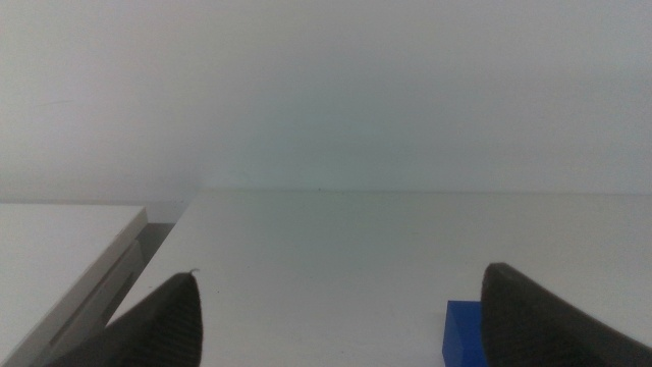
vertical offset, wrist-cam image, gripper line to the blue cube @ x=464, y=332
[meters] -> Aligning the fingers with the blue cube @ x=464, y=332, as seen in the wrist camera, takes a vertical move of 0.144 m down.
From the wrist camera, does the blue cube @ x=464, y=332 show up left or right of the gripper? -> Horizontally, the blue cube @ x=464, y=332 is offset from the gripper to the right.
In the direction the gripper is pointing, how far off is the blue cube @ x=464, y=332, in meters? -> The remaining forward travel before the fingers are even with the blue cube @ x=464, y=332 is 0.168 m.
